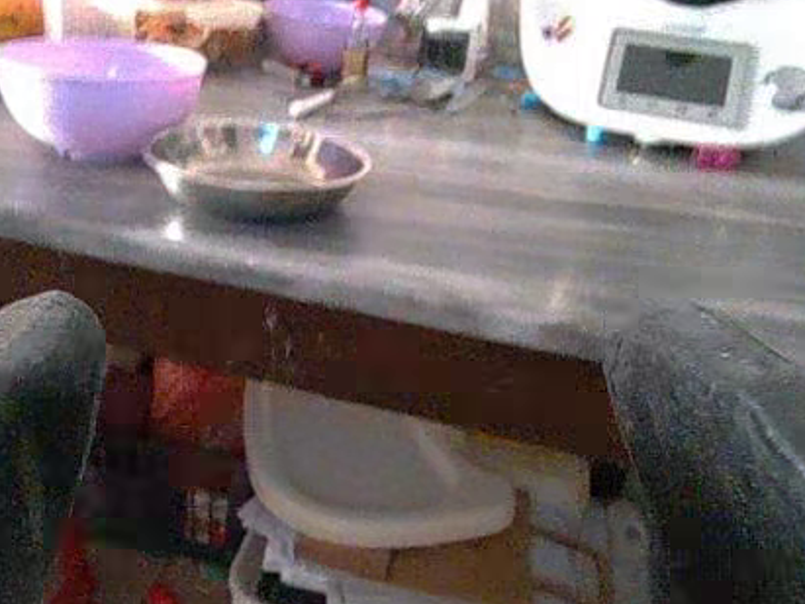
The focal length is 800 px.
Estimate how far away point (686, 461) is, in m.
0.082
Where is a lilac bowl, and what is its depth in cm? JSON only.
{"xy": [100, 95], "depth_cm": 48.3}
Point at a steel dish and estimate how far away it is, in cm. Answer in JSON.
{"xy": [259, 167], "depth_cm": 51.5}
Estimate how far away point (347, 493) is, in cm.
88.3
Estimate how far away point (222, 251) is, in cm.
41.9
